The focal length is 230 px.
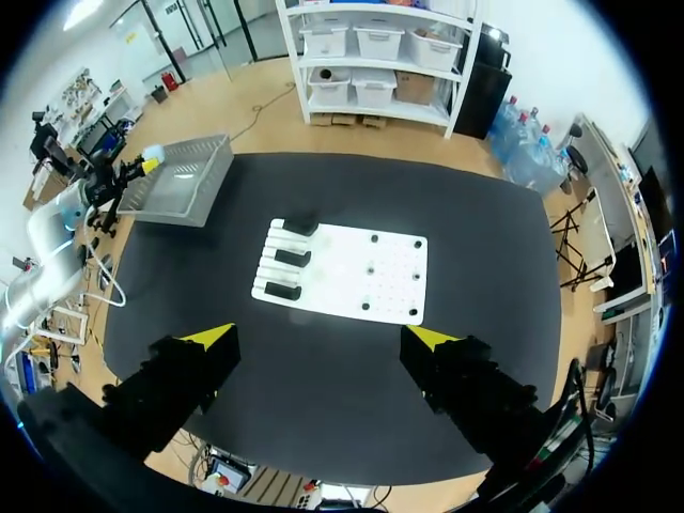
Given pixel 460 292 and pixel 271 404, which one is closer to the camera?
pixel 271 404

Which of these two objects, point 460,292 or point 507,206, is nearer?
point 460,292

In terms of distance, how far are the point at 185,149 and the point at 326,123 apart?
1339 millimetres

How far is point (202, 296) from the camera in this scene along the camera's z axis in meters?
0.391

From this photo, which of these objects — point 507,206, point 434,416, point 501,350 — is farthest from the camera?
point 507,206

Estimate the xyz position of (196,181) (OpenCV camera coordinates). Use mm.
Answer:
(-358, -185, 517)

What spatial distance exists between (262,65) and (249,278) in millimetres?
3312

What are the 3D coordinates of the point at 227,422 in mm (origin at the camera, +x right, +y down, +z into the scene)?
(-188, 323, 296)

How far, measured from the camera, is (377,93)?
1.265 metres

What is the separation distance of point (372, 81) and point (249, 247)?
144.1 centimetres

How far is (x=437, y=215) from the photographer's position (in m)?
0.408

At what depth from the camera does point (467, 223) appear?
39.5cm

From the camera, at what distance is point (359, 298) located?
0.360 m

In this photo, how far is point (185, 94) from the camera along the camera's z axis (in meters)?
2.325

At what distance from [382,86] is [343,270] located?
144.1cm

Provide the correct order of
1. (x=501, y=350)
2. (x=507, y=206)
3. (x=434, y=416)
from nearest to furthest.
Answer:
1. (x=434, y=416)
2. (x=501, y=350)
3. (x=507, y=206)

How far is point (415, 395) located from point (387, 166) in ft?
1.502

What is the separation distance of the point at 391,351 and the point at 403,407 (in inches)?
4.19

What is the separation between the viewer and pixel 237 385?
0.326 meters

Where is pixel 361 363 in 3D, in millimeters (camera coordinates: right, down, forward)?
(54, 184, 328)

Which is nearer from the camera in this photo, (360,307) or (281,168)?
(360,307)

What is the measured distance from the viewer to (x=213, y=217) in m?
0.459

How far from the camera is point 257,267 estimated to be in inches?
15.92
